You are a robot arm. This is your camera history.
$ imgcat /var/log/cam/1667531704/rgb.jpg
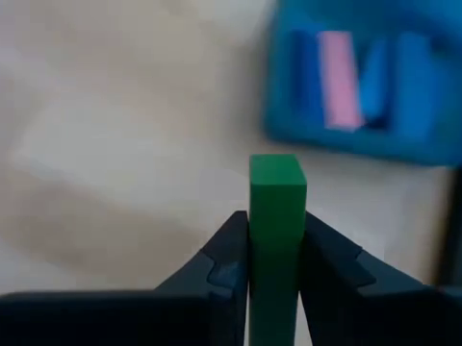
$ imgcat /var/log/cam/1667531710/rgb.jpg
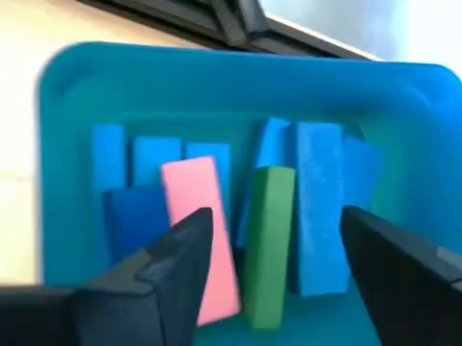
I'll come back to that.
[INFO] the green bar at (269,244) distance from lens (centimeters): 14.6
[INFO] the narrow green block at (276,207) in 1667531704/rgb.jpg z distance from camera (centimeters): 8.2
